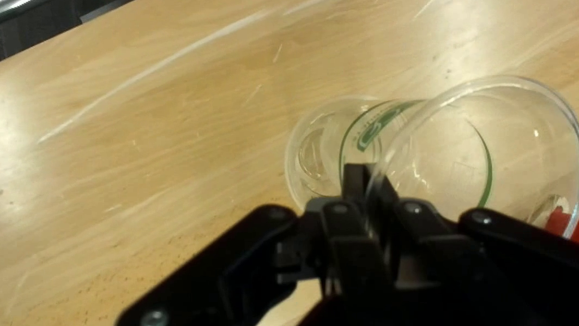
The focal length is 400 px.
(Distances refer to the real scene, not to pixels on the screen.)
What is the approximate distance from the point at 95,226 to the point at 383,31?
0.325m

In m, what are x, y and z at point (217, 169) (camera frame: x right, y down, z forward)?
(-0.067, 0.006, 0.376)

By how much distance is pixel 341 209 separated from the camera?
0.127 m

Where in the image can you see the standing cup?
[310,154]

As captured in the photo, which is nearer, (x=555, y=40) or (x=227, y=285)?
(x=227, y=285)

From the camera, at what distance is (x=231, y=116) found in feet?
1.235

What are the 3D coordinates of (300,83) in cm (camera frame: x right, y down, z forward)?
(1.0, -7.4, 38.1)

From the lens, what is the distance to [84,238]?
0.368 m

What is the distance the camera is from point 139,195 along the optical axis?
371 mm

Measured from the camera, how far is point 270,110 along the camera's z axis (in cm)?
37.9

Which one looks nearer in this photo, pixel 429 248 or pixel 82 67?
pixel 429 248

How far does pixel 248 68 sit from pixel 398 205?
27.6 centimetres

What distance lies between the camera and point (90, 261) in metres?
0.369

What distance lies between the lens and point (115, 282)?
0.371m

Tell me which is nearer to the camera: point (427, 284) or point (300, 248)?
point (427, 284)

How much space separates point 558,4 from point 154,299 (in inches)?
18.37

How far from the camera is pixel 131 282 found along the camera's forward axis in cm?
37.1

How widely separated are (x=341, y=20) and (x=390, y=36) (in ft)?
0.164
